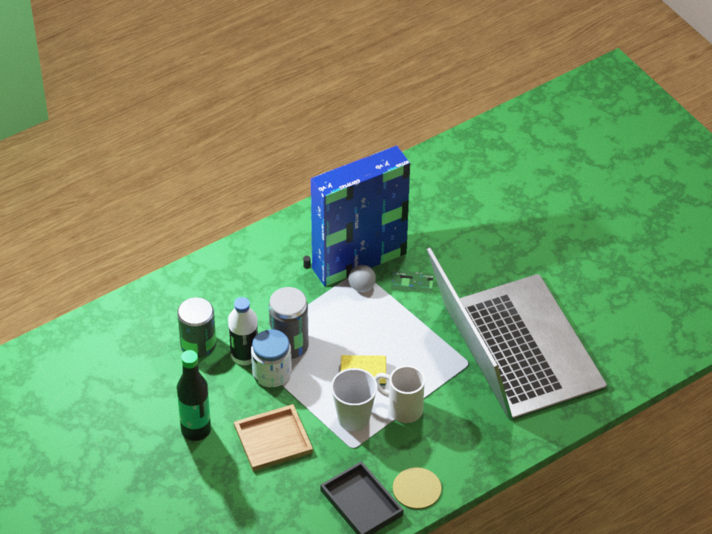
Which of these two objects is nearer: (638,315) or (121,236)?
(638,315)

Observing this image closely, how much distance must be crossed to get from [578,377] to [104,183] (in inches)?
72.63

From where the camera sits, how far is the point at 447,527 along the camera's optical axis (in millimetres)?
4675

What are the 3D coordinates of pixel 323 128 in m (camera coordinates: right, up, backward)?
(-0.090, 0.385, -5.531)

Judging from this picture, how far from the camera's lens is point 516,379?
3996 millimetres

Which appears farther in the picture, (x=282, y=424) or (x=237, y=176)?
(x=237, y=176)

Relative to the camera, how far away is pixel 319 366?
4.028 metres

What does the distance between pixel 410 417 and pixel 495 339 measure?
271 millimetres

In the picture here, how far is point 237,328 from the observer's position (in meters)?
3.942

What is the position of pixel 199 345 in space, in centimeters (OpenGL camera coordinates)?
(-31.7, -16.0, -401.0)

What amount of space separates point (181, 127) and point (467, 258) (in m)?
1.540

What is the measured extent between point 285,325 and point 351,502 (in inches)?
15.16

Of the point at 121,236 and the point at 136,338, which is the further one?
the point at 121,236

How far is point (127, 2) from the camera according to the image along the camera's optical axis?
586.5 centimetres

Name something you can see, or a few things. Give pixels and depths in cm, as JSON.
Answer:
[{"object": "jar", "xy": [271, 358], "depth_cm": 391.9}, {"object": "tray", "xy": [273, 437], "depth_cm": 391.0}]

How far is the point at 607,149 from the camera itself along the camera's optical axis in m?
4.436

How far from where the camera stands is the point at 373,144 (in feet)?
18.021

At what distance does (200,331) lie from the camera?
3976 millimetres
